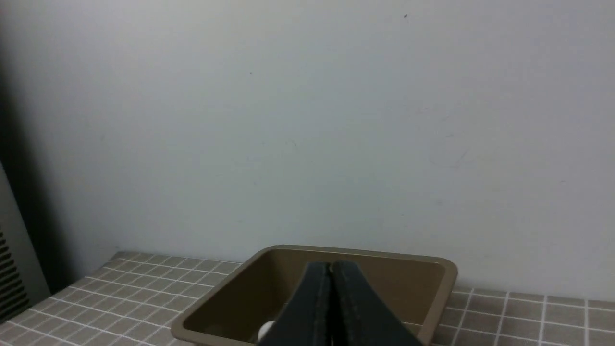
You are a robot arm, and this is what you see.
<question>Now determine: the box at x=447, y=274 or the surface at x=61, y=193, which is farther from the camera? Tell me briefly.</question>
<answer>It would be the surface at x=61, y=193.</answer>
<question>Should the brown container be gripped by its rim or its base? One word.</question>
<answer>Rim</answer>
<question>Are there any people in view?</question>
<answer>No, nobody is in view.</answer>
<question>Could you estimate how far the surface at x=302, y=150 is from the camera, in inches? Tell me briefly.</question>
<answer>It's about 28.2 inches away.</answer>
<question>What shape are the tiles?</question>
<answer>The tiles are rectangular.</answer>
